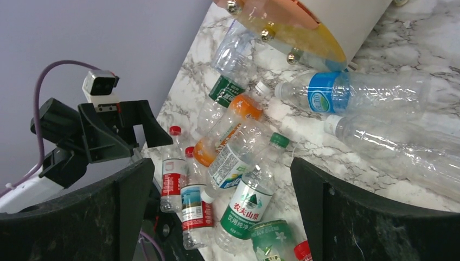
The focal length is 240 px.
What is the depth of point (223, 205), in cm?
50.8
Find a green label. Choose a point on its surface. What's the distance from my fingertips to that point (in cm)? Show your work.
Where the fingertips would meet: at (220, 161), depth ≈ 14.9 cm
Green label: at (225, 89), depth ≈ 51.6 cm
Forward = object depth - fingertip depth = 51.6 - 14.9 = 36.7 cm
Right of the fingertips ≈ -0.6 cm
Down from the fingertips ≈ -11.0 cm
Distance = sqrt(forward^2 + right^2 + down^2) = sqrt(36.7^2 + (-0.6)^2 + (-11.0)^2) = 38.3 cm
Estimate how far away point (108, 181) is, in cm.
10.2
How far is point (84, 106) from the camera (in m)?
0.381
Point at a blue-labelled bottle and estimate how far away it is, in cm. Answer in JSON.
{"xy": [388, 95], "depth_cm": 31.9}
